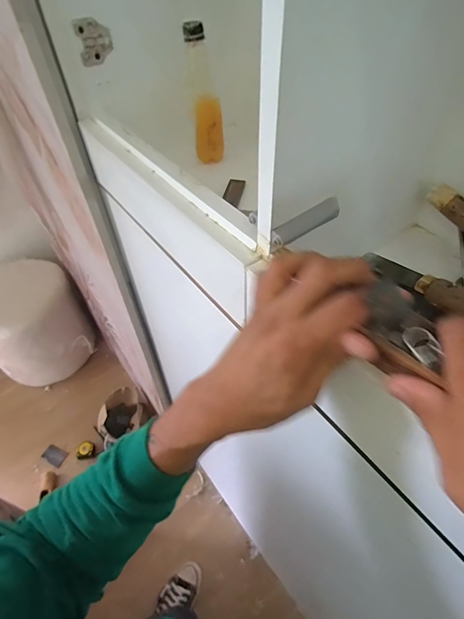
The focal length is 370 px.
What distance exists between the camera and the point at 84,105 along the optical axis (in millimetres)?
565

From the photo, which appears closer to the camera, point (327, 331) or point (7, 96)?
point (327, 331)

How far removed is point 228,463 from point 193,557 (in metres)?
0.34

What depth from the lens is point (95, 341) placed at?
177.0 cm

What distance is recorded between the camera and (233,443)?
4.687ft

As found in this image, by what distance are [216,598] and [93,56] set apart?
1.55 m

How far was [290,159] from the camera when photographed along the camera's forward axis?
28.6 centimetres

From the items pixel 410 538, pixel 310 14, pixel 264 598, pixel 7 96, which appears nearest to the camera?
pixel 310 14

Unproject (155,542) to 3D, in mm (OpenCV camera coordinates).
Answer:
(-291, 887, 1391)

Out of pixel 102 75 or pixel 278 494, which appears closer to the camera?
pixel 102 75

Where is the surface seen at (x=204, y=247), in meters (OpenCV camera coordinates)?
(-0.064, -0.145, 0.854)

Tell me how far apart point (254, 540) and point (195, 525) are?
9.26 inches

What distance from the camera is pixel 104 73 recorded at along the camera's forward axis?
0.55m

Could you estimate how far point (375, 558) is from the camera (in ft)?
3.69

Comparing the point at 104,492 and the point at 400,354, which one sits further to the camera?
the point at 104,492

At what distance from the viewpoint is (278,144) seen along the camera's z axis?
0.27m

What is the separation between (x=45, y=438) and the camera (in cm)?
178.2

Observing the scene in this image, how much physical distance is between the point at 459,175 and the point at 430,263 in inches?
4.33

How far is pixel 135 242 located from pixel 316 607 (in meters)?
1.23

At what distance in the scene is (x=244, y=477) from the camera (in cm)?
138.9

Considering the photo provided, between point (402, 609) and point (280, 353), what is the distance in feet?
3.97

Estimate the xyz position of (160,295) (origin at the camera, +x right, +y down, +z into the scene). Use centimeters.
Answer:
(-17.8, -3.5, 90.9)

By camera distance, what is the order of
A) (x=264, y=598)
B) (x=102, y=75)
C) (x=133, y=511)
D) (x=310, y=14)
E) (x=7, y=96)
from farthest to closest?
(x=264, y=598) > (x=7, y=96) > (x=102, y=75) > (x=133, y=511) > (x=310, y=14)
